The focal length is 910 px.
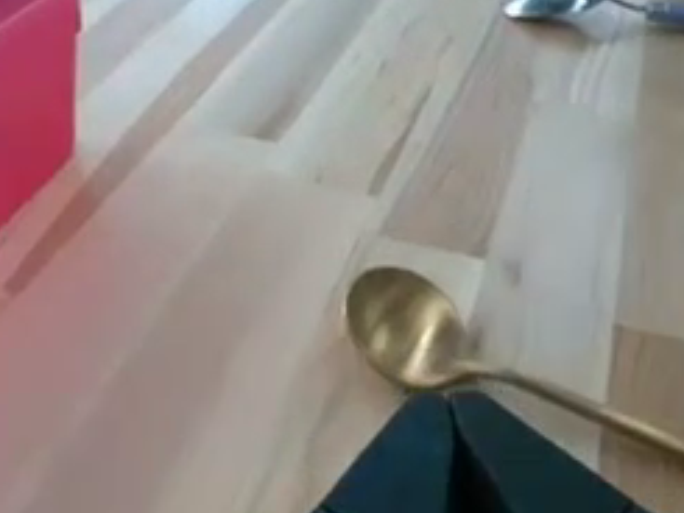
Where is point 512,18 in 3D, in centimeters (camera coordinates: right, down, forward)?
(8.7, -12.1, 46.1)

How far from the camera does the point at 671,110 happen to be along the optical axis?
393mm

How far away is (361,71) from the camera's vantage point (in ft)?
1.334

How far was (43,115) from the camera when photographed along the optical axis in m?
0.312

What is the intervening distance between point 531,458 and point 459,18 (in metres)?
0.402

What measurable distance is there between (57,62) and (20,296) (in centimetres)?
8.4

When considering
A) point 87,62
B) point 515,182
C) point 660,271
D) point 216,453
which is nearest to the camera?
point 216,453

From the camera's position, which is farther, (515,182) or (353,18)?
(353,18)

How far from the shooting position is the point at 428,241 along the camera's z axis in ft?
1.021

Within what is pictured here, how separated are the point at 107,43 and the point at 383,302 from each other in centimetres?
22.5

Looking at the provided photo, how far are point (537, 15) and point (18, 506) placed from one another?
0.349 m

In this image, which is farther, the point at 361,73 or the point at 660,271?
the point at 361,73

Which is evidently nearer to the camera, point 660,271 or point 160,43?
point 660,271

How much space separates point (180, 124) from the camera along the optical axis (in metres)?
0.364

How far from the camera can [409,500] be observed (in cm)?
7.4

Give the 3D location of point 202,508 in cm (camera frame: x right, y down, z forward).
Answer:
(-3.4, 6.2, 22.1)

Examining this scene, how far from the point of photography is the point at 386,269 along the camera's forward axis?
0.270 metres

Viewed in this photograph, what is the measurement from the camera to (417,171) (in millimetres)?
344

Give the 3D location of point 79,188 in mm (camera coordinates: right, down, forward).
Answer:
(-93, -24, 326)

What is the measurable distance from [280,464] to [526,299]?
0.333 ft

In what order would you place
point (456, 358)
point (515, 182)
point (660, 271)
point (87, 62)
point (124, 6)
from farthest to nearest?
point (124, 6) → point (87, 62) → point (515, 182) → point (660, 271) → point (456, 358)

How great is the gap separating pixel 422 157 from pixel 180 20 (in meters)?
0.158

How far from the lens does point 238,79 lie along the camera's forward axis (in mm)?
396
